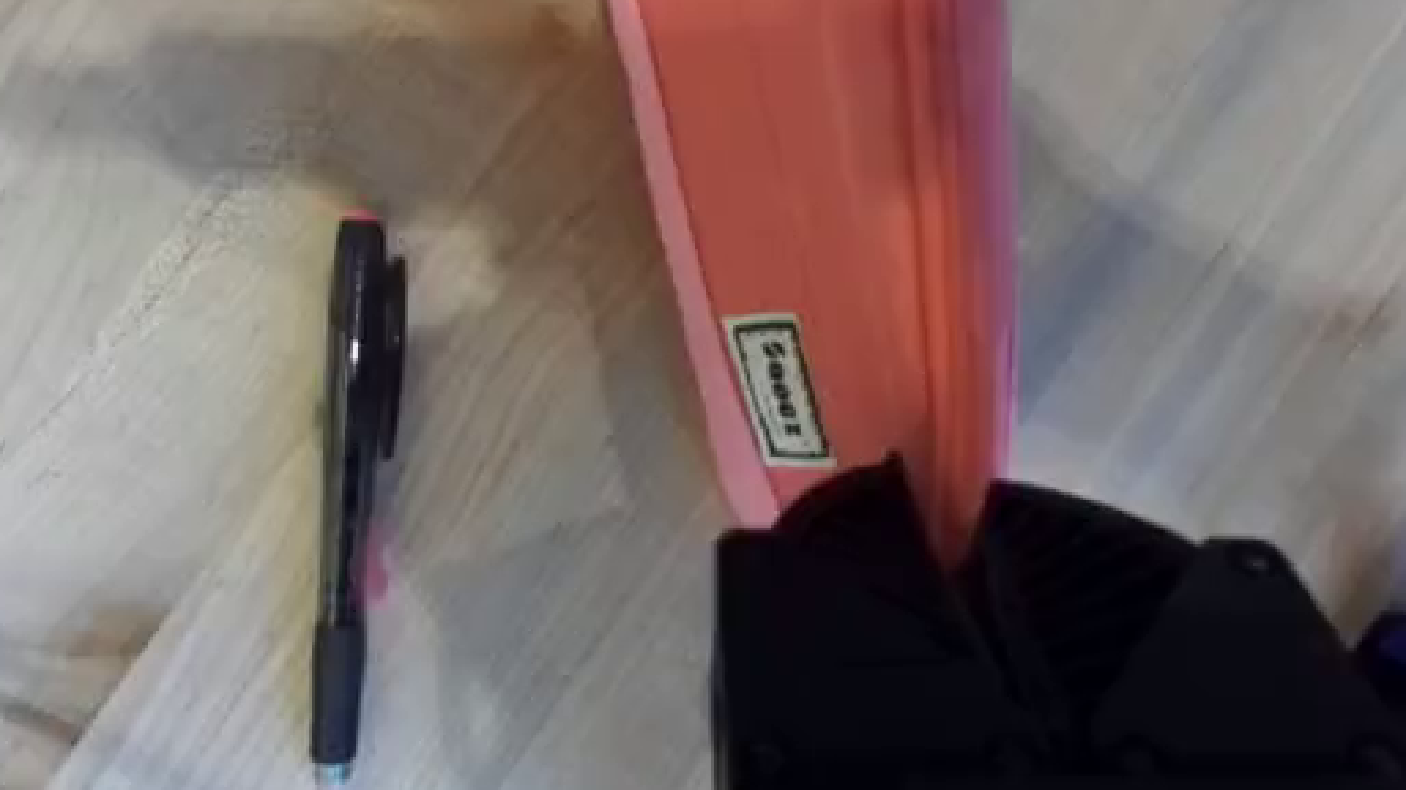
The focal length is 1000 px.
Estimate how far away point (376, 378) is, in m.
0.23
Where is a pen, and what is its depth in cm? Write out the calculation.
Position in the image: (351, 520)
Endpoints: (345, 781), (372, 218)
Span in the image = √((372 - 345)² + (781 - 218)²) = 564 px
Real span ≈ 13.4 cm
Depth = focal length · real span / span in the image = 1000 · 13.4 / 564 = 23.8 cm
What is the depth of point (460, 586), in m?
0.25
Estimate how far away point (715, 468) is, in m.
0.26
